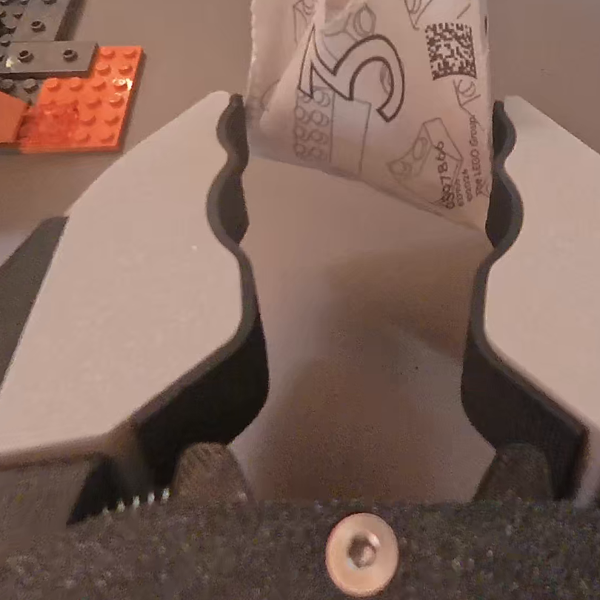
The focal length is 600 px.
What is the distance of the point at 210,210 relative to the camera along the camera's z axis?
0.093 m

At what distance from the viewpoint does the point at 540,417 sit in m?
0.069

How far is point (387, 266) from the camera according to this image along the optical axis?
0.600ft

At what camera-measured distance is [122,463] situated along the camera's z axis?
7.0 centimetres

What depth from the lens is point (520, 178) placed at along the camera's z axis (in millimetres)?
93

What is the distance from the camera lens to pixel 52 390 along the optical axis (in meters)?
0.074

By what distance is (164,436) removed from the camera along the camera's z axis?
7.2 cm
